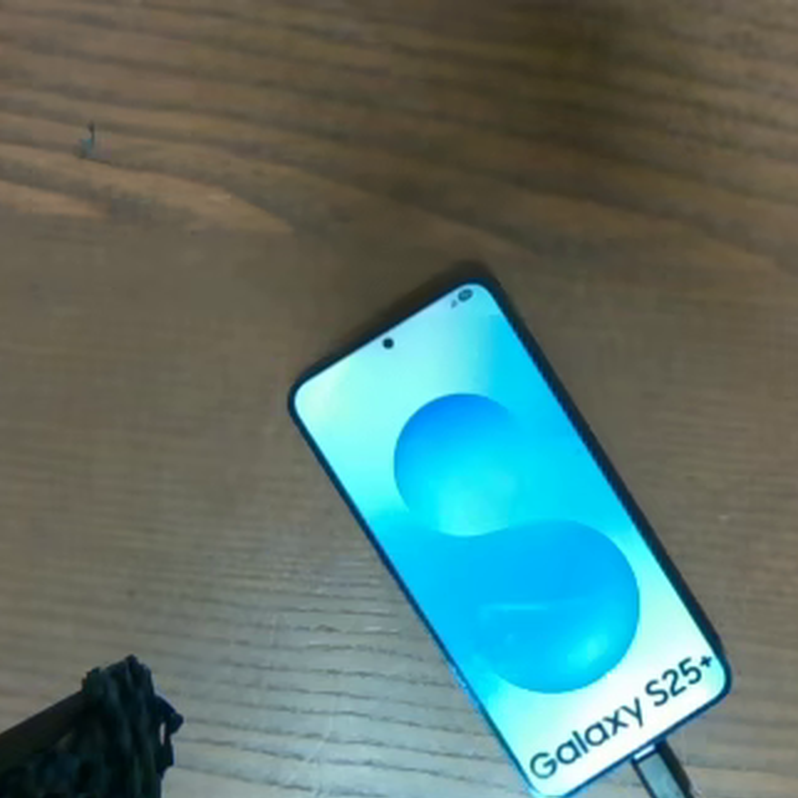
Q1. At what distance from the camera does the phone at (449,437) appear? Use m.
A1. The phone at (449,437) sits about 0.251 m away.

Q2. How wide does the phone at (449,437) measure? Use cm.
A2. Just about 7.3 cm.

